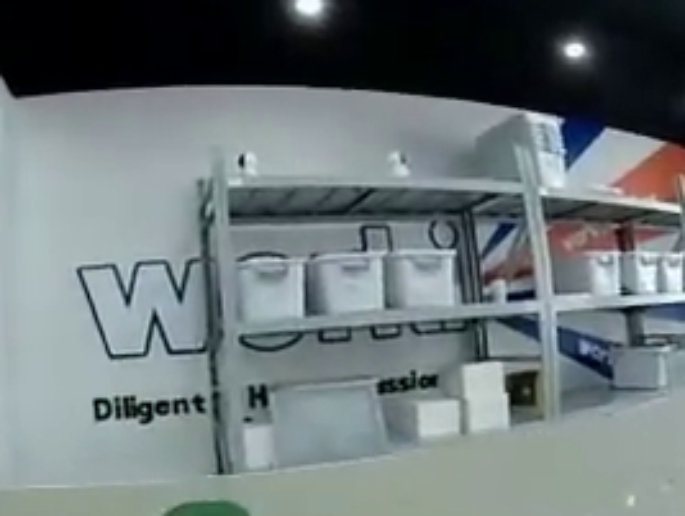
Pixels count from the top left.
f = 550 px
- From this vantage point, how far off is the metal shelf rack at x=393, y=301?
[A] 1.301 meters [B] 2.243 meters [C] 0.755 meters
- B
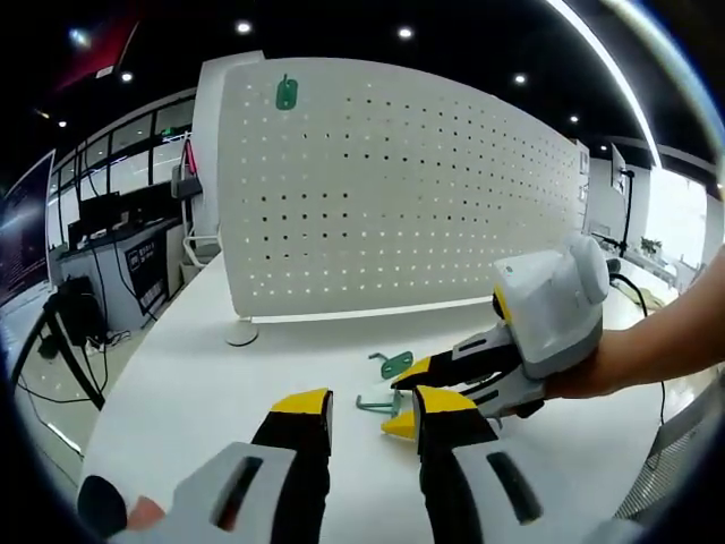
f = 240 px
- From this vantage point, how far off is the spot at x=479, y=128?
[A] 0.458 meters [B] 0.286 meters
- B
